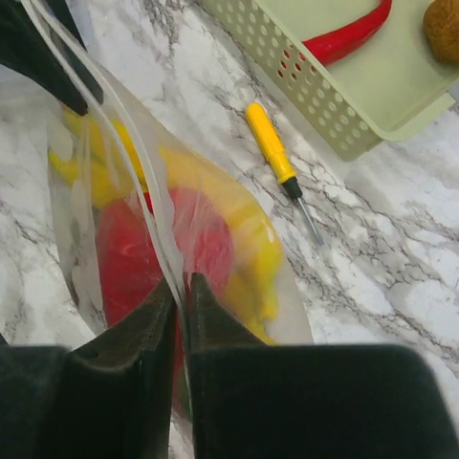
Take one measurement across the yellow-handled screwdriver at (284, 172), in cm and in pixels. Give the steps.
Real size ≈ 14.6 cm
Endpoints: (250, 104), (321, 245)
Apparent size = √((321 - 250)² + (245 - 104)²) = 158 px
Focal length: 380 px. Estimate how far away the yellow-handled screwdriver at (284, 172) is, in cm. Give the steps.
Distance from the camera = focal length × real size / apparent size = 380 × 14.6 / 158 = 35.1 cm
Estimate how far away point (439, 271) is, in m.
0.345
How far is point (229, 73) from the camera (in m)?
0.372
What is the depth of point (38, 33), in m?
0.141
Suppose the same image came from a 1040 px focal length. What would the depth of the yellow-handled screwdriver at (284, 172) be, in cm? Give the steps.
Distance from the camera = focal length × real size / apparent size = 1040 × 14.6 / 158 = 96.1 cm
